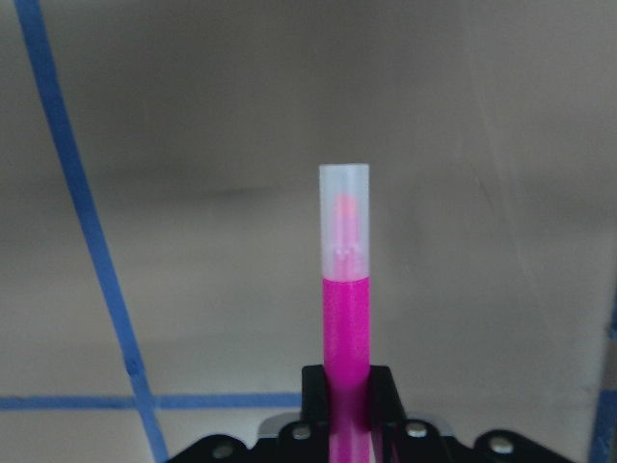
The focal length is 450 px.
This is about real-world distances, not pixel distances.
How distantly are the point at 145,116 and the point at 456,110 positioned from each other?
128 mm

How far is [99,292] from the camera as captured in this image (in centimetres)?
22.6

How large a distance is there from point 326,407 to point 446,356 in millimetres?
106

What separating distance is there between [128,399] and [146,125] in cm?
15.4

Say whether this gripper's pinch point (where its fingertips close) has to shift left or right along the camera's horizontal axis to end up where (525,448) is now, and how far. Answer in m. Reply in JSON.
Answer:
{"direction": "right", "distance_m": 0.038}

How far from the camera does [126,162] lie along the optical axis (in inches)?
7.84

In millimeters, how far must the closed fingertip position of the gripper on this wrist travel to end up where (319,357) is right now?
65

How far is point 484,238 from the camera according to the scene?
19.1 cm

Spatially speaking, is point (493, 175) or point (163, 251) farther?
point (163, 251)

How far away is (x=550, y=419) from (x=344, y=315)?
5.97 inches

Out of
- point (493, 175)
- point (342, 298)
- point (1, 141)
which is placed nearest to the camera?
point (342, 298)

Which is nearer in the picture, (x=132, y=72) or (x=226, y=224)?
(x=132, y=72)

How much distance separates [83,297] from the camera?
0.228 meters

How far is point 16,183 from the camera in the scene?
0.688 ft

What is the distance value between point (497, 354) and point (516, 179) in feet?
0.280

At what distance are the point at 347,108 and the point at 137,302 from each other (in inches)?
5.57

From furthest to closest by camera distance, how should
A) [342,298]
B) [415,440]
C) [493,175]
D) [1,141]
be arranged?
[1,141] → [493,175] → [342,298] → [415,440]

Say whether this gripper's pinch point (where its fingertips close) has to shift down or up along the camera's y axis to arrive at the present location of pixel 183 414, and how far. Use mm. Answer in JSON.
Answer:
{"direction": "down", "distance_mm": 44}

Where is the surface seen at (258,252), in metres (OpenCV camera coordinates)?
(-0.025, 0.010, 0.207)

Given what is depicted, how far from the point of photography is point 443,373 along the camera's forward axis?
0.219m

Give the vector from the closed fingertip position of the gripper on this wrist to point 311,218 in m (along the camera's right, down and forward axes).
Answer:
(-0.012, -0.064, 0.037)

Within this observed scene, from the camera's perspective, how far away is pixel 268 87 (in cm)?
17.8

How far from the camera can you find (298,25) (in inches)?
6.63

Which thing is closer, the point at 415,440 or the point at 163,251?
the point at 415,440

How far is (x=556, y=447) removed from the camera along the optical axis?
226 mm

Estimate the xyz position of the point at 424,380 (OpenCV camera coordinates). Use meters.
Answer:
(0.056, 0.074, 0.221)

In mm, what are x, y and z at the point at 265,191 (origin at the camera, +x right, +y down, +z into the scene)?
(-21, -17, 195)
